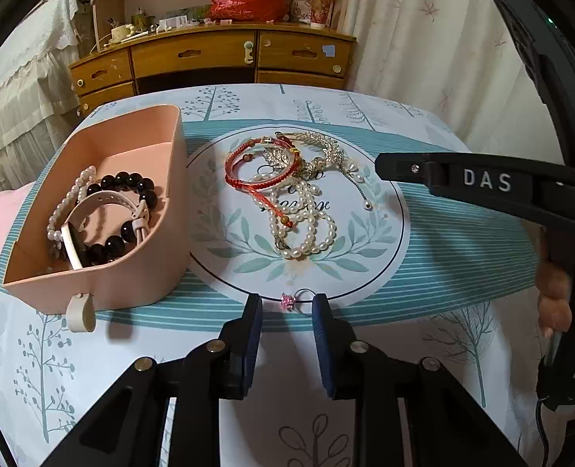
Of the two, the surface at [454, 81] and the surface at [99, 169], which is closest to the camera?
Answer:
the surface at [99, 169]
the surface at [425, 297] or the surface at [318, 373] nearer to camera
Answer:
the surface at [318, 373]
In terms of distance from the camera, by what margin does the surface at [241, 106] exceed the surface at [180, 180]? Say it as you would aloud.
Answer:
twelve centimetres
Distance of the surface at [342, 59] from the lens? Say it as you would aloud.
Answer:
seventy centimetres
Length of the straight line joining the surface at [180, 180] and the surface at [342, 59]? Say it as you would aloud.
Answer:
eighty-six centimetres
How far from the surface at [241, 106] is the surface at [99, 169]? Say it as you would aloud.
Answer:
nineteen centimetres
Find the real distance, not the image one, between the surface at [318, 373] and the surface at [425, 297]. Say it as you would aloud.
Answer:
nine centimetres
